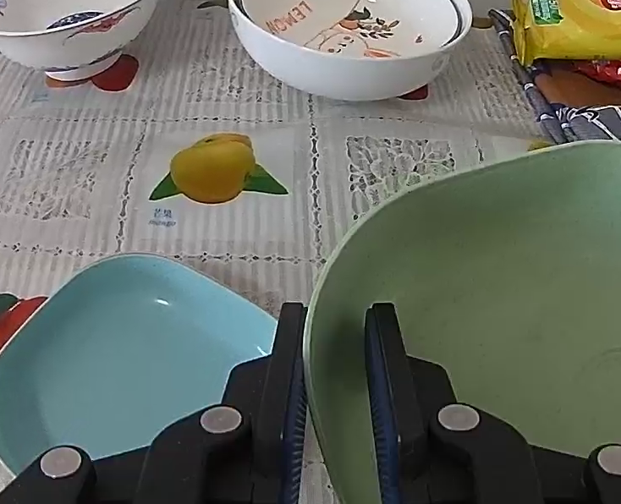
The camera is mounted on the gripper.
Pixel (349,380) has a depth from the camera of 0.120 metres.
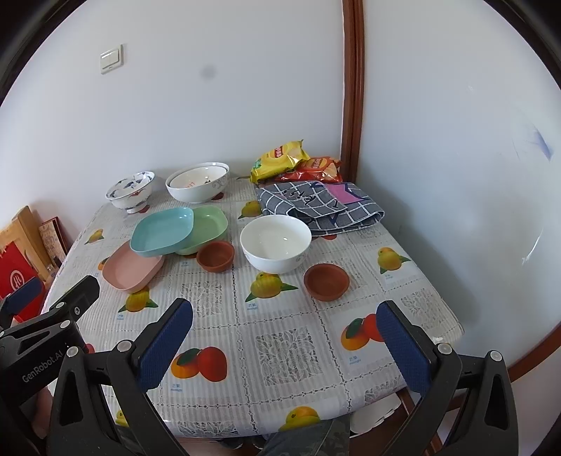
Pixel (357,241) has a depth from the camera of 0.442 metres.
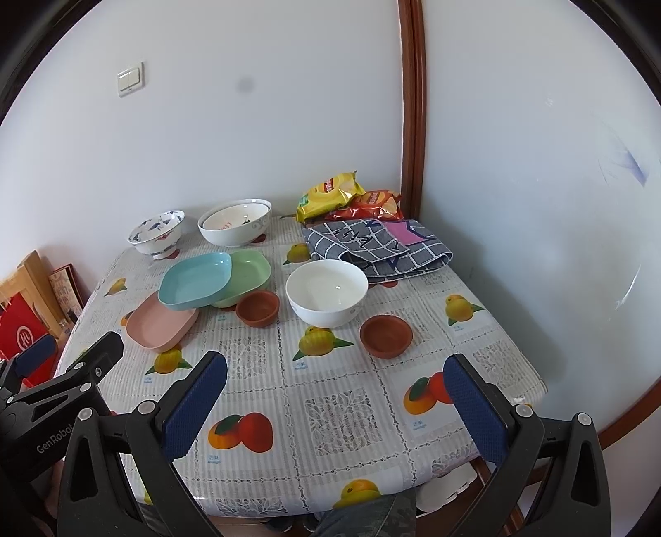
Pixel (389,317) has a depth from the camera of 0.359 metres.
